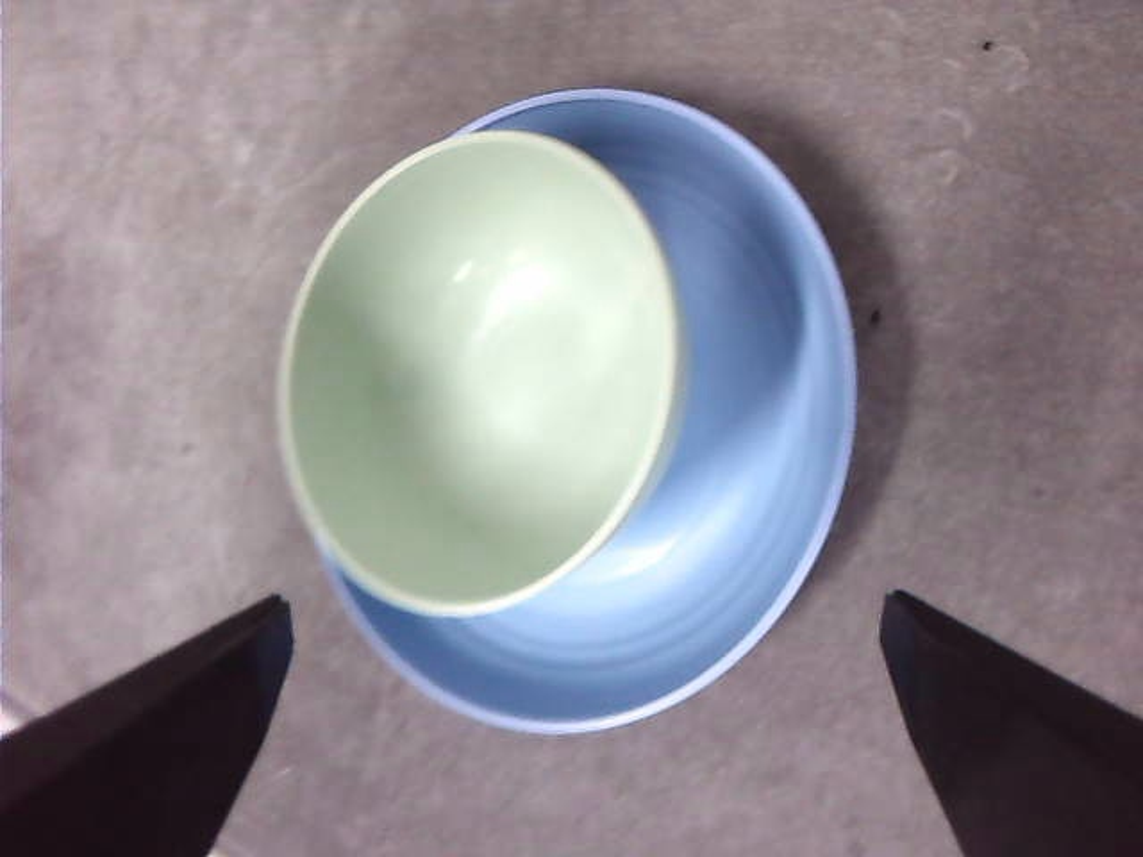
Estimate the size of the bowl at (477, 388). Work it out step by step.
Real size ≈ 13.6 cm
Opposite edges: (479, 136), (479, 611)
Apparent size = 611 − 136 = 475 px
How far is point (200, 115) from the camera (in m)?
0.382
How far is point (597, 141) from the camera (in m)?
0.265
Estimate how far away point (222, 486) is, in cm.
35.3
